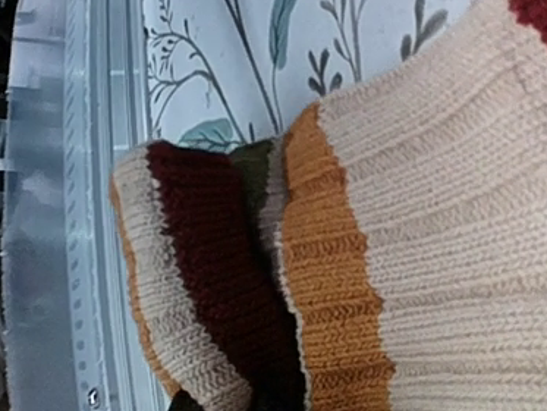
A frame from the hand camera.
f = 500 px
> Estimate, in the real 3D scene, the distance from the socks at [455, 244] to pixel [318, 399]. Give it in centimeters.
Pixel [318, 399] lies at a distance from the socks at [455, 244] of about 3.5 cm.
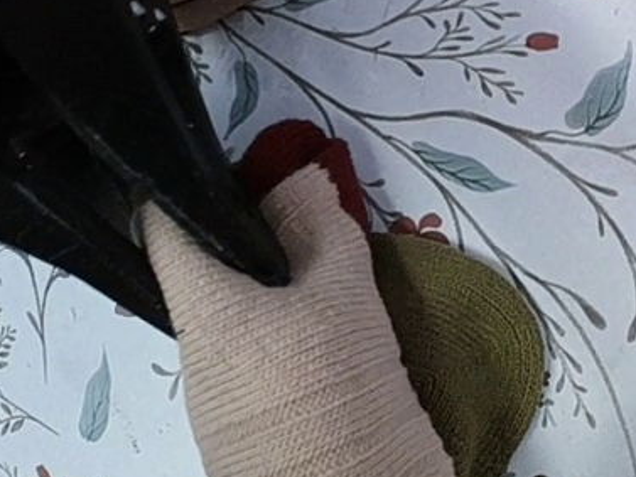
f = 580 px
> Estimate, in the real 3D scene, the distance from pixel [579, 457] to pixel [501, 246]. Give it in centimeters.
Pixel [501, 246] lies at a distance from pixel [579, 457] of about 5.7 cm.
